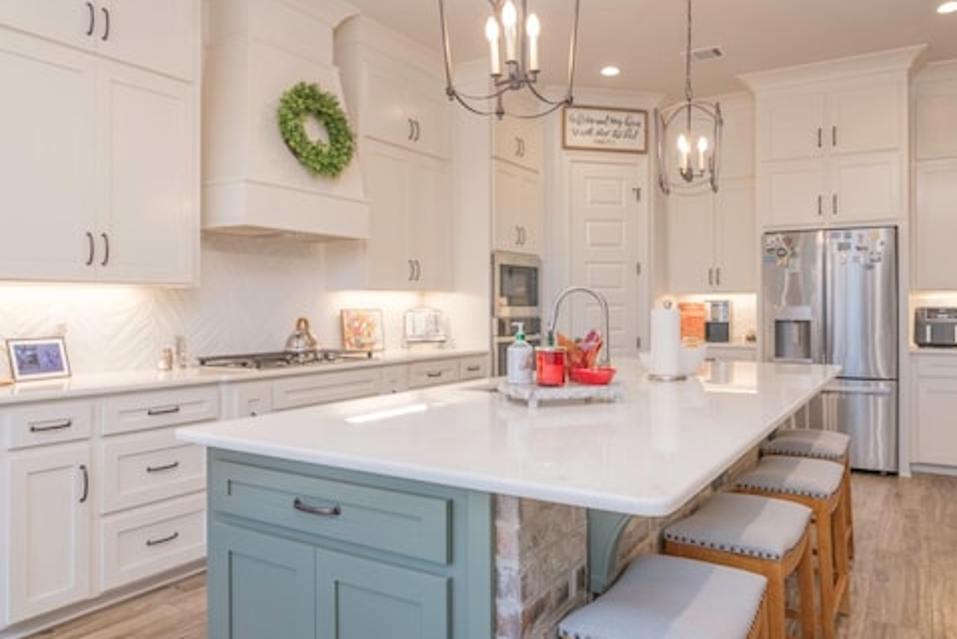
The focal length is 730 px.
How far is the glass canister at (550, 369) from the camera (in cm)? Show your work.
Edges: (550, 347), (550, 387)
True span ≈ 12.3 cm
Span in the image = 387 − 347 = 40 px
Distance = focal length × true span / span in the image = 730 × 12.3 / 40 = 224.5 cm
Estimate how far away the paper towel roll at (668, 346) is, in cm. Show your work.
Edges: (664, 304), (665, 379)
True span ≈ 29.3 cm
Span in the image = √((665 − 664)² + (379 − 304)²) = 75 px
Distance = focal length × true span / span in the image = 730 × 29.3 / 75 = 285.2 cm
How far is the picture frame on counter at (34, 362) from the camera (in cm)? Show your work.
Edges: (8, 359), (68, 359)
True span ≈ 25.1 cm
Span in the image = 68 − 8 = 60 px
Distance = focal length × true span / span in the image = 730 × 25.1 / 60 = 305.4 cm
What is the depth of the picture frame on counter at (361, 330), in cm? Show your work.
Edges: (361, 308), (361, 351)
True span ≈ 27.3 cm
Span in the image = 351 − 308 = 43 px
Distance = focal length × true span / span in the image = 730 × 27.3 / 43 = 463.5 cm
